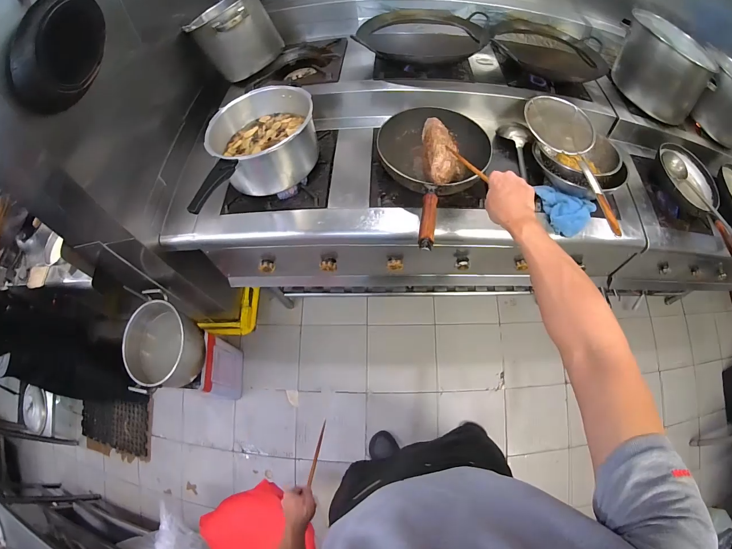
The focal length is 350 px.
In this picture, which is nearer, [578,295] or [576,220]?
[578,295]

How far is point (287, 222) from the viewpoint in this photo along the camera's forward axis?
1.027 meters

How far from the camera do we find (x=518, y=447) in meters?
1.192

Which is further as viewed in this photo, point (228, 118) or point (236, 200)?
point (236, 200)

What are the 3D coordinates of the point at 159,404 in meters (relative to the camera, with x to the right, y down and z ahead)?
(-0.988, 0.592, 1.362)

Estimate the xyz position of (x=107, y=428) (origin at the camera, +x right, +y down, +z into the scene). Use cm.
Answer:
(-134.8, 75.0, 130.1)

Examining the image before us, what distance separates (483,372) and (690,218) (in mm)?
1040

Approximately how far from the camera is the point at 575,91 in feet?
2.927

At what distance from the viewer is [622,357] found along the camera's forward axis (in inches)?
10.17

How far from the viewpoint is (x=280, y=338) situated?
60.24 inches

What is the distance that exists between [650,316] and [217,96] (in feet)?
6.925

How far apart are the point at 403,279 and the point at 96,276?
133.1 centimetres

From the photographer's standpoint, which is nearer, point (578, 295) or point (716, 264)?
point (578, 295)

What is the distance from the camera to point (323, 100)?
1062mm

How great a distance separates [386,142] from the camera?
0.824 m

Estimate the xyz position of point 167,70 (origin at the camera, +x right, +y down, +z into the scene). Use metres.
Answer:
(-0.618, -0.633, 0.812)

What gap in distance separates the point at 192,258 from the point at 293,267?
15.31 inches

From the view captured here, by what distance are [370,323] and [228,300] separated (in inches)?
24.12

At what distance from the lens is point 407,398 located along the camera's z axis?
137.5cm

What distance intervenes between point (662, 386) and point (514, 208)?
1.597 m

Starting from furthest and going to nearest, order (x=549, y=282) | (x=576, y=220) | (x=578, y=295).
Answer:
1. (x=576, y=220)
2. (x=549, y=282)
3. (x=578, y=295)

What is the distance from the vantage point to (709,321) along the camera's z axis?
1.248m

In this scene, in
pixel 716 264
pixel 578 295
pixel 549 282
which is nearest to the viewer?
pixel 578 295
